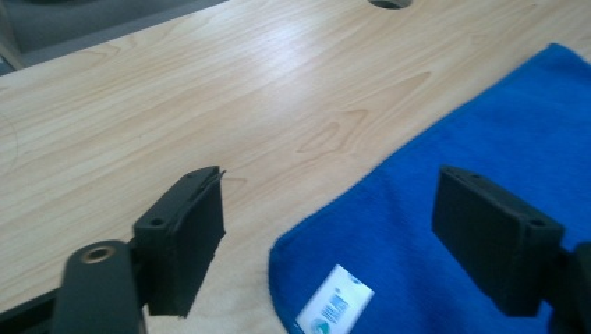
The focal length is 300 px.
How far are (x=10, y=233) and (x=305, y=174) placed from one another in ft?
0.53

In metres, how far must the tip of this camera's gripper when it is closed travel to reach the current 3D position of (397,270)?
0.07

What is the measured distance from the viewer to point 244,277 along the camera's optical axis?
149 mm

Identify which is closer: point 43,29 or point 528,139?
point 528,139

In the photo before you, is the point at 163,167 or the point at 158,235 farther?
the point at 163,167

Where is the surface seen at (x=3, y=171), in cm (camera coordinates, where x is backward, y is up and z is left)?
(-18.0, -0.3, 17.5)

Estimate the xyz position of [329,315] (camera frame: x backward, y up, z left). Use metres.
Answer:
(-0.140, -0.069, -0.016)

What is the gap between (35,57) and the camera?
3.730 feet

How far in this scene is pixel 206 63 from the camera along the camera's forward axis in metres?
0.24

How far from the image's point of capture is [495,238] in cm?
7.5

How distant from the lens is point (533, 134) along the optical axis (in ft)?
0.67

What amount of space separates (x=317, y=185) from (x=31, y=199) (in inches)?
6.41

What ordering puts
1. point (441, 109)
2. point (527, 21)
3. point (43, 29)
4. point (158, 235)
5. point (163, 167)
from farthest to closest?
1. point (43, 29)
2. point (527, 21)
3. point (441, 109)
4. point (163, 167)
5. point (158, 235)

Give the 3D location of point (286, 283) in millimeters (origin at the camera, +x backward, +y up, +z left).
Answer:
(-148, -57, 5)

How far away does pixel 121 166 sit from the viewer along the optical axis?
0.18 m

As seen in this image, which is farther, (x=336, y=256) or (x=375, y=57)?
(x=375, y=57)

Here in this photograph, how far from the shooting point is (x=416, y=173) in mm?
184

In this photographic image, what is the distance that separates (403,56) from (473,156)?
0.11 m

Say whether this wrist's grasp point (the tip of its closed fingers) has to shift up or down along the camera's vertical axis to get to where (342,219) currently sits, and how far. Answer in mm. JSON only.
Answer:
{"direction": "down", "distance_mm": 21}

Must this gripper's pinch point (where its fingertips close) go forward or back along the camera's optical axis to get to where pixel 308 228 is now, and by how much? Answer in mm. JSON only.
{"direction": "forward", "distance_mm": 49}

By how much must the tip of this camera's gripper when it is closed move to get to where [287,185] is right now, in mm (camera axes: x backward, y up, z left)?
(-66, -4, 14)

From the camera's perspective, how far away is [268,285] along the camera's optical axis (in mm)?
147

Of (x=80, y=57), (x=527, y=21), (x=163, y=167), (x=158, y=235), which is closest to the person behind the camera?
(x=158, y=235)

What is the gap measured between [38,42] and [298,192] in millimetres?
1523

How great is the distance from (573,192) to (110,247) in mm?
234

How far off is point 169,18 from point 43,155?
52.90 inches

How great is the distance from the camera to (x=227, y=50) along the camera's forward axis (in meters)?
0.25
